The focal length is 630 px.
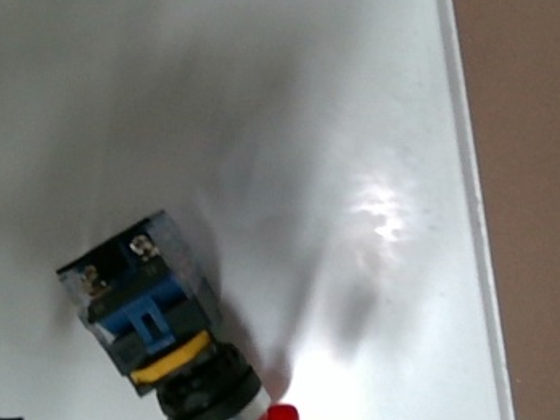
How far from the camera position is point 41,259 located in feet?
0.653

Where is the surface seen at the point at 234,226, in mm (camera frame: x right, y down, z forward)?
(-15, 5, 199)

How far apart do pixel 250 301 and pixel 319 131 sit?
5.9cm

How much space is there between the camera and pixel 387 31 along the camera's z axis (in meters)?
0.196

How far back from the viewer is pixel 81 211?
19.8cm

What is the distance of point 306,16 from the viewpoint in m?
0.195

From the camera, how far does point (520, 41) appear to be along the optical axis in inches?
7.95

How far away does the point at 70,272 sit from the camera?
168 millimetres

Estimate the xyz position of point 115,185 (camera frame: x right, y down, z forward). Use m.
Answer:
(-0.053, -0.008, 0.198)

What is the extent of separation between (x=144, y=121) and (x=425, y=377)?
123 mm

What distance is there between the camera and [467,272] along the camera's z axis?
7.97 inches

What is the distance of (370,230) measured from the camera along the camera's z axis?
200 millimetres

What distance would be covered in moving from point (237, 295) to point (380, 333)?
48mm

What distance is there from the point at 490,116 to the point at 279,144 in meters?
0.069

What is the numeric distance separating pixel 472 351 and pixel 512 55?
9.6 cm

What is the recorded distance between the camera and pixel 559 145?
205 mm

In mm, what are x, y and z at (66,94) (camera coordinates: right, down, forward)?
(-68, -37, 195)

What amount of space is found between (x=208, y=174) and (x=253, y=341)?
56 mm
